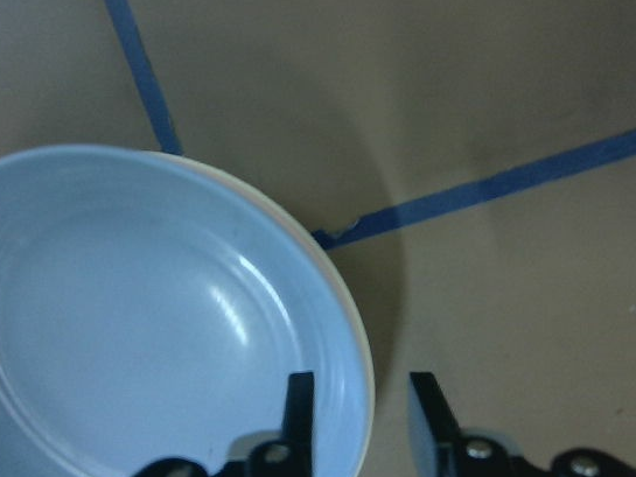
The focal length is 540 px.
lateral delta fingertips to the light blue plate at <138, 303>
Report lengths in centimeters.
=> 9.6 left
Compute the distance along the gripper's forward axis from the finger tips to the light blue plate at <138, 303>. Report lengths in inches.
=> 3.4
